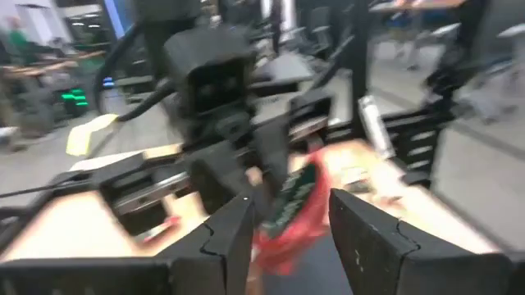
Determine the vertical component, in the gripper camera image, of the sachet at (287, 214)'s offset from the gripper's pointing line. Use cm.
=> 1.9cm down.
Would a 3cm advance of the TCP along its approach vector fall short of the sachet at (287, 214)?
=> No.
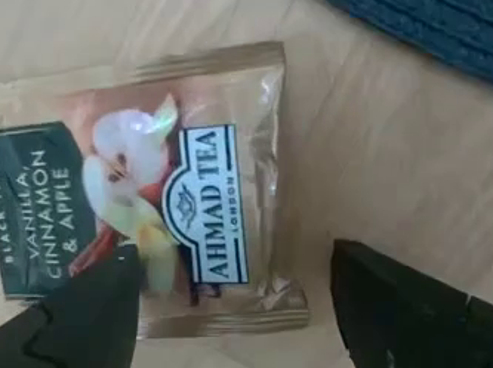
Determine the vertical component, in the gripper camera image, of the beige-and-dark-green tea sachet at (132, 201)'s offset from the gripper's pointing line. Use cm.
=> 1.5cm up.
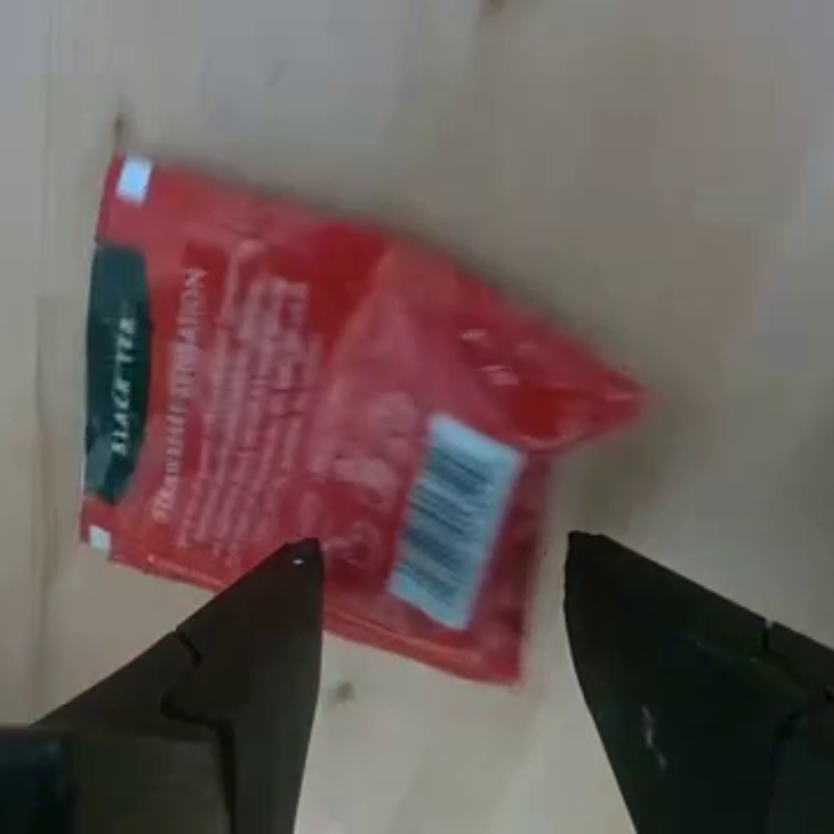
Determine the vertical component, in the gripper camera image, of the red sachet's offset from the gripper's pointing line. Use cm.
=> 1.5cm up.
